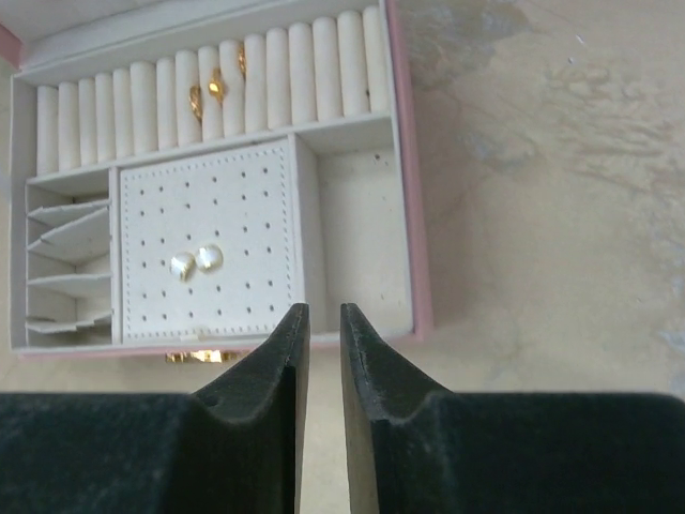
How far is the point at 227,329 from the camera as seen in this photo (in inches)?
8.93

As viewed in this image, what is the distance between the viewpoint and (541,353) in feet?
0.851

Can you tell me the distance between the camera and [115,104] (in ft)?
0.877

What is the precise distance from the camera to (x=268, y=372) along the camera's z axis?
8.8cm

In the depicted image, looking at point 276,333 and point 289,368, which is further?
point 276,333

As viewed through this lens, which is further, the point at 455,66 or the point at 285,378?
the point at 455,66

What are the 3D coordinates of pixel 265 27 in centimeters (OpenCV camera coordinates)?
(-4.1, -12.1, 24.4)

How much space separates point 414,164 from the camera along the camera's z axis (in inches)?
9.82

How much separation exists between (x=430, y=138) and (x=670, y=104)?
12.8cm

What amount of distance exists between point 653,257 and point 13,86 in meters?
0.374

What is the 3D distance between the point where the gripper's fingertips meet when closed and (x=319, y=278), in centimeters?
8.2

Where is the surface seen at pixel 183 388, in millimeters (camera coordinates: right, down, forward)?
(-109, 90, 314)

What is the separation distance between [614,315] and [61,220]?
31.6 cm

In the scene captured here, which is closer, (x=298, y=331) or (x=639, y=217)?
(x=298, y=331)

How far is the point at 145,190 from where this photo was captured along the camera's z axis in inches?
9.79

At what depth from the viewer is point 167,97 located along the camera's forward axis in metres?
0.259

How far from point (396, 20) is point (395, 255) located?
0.376 feet

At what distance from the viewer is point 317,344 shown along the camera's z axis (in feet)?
0.683

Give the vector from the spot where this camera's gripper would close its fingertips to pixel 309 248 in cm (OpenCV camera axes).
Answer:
(-1.0, -2.1, 7.7)

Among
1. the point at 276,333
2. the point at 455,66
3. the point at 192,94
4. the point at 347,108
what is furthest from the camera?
the point at 455,66

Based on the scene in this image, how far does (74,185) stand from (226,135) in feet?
0.334

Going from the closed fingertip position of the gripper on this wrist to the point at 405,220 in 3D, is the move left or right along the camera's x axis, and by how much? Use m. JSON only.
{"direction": "right", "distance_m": 0.032}

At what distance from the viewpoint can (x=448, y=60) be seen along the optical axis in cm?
28.9

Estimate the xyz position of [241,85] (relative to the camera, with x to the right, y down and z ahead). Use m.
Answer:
(-0.054, -0.092, 0.248)

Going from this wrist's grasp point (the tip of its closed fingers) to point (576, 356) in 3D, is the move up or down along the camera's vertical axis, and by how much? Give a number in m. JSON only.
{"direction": "down", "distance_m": 0.036}

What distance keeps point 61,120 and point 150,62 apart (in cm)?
6.7

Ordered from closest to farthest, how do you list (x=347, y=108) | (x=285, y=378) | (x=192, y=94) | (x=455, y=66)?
(x=285, y=378) < (x=347, y=108) < (x=192, y=94) < (x=455, y=66)
